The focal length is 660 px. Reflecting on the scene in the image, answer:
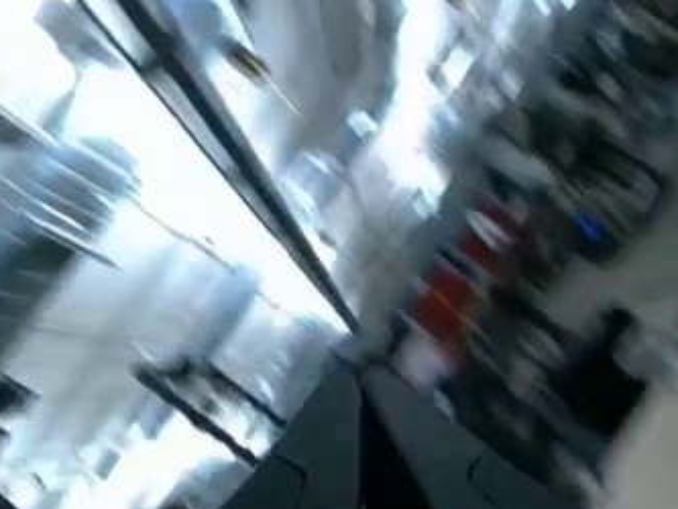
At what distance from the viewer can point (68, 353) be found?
2603mm

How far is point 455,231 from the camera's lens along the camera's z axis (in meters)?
4.348

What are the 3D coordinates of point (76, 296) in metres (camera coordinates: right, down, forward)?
(-1.027, 0.163, 2.518)

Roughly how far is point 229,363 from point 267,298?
39.7cm

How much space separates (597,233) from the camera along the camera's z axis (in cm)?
430.6

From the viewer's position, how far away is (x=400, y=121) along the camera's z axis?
390.0 centimetres

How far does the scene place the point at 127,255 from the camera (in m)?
2.639

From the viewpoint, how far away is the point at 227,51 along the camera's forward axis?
265.7cm

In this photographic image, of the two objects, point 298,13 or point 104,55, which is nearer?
point 104,55

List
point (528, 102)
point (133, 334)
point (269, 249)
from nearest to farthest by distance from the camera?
point (133, 334) → point (269, 249) → point (528, 102)

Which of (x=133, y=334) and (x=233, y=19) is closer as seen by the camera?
(x=233, y=19)

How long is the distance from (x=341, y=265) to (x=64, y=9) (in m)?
2.348

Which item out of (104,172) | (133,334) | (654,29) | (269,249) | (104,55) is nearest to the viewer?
(104,55)

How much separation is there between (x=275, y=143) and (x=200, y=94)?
0.912 meters

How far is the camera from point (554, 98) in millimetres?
4422

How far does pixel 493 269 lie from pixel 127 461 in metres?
2.491

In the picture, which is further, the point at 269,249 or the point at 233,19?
the point at 269,249

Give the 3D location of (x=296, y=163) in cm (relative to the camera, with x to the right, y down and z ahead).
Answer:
(-22.4, -46.1, 339.8)

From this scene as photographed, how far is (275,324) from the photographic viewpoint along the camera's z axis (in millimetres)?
3557

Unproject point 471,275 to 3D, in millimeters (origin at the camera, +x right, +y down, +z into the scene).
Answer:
(832, 138, 4248)

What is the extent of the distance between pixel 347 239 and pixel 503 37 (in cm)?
159.9

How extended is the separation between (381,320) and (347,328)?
0.247 metres

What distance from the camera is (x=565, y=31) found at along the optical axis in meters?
4.369
